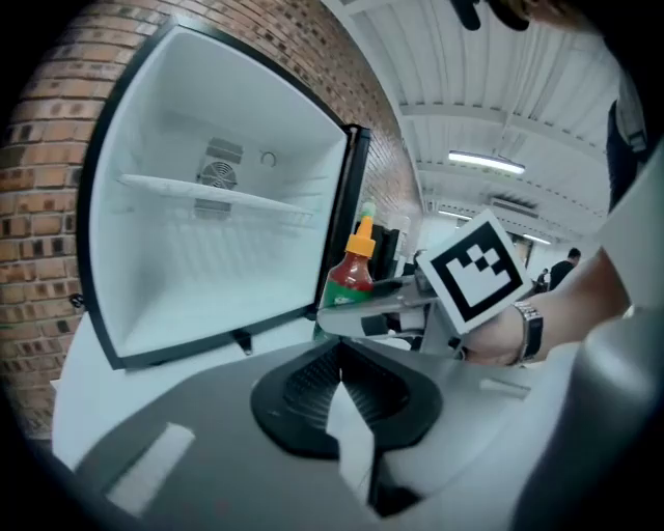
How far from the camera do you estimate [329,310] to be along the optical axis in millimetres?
156

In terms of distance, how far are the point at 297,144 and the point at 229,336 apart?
18.26 inches

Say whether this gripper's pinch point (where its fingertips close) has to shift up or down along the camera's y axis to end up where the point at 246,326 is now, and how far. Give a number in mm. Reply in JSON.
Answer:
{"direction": "down", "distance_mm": 60}

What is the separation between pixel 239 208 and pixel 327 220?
0.241 metres

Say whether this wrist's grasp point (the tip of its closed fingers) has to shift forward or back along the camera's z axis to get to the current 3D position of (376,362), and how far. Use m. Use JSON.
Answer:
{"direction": "back", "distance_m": 0.037}

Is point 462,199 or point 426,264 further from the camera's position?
point 462,199

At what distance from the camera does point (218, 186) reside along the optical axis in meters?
0.291

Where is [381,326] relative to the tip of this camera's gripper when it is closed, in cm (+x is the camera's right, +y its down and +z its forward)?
(3.1, 0.3, 1.9)

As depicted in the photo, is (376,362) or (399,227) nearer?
(376,362)

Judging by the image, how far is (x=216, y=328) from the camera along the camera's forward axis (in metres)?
0.205

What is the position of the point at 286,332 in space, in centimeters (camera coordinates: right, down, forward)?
(-11.0, 15.6, 32.3)

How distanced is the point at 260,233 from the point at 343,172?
0.288 meters

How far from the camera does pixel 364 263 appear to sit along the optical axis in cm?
17.8

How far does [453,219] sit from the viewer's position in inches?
175.47

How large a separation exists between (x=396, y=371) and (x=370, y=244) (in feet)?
0.437

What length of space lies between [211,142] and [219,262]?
0.978 ft

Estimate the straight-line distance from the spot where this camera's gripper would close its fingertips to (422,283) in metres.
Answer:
0.078

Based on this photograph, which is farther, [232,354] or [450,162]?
[450,162]

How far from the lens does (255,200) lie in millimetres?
238

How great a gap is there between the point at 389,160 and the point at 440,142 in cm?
159.3

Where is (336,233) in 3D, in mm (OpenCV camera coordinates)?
(1, -65, 352)

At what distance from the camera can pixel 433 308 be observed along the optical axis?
0.339 ft

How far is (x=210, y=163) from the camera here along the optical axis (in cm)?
26.4

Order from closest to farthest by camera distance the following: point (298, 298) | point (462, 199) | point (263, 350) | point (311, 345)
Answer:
point (311, 345), point (263, 350), point (298, 298), point (462, 199)

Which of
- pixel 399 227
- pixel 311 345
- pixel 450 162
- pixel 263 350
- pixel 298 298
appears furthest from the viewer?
pixel 450 162

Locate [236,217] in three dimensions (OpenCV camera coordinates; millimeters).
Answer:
(-264, -119, 362)

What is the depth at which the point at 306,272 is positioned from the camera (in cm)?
38.0
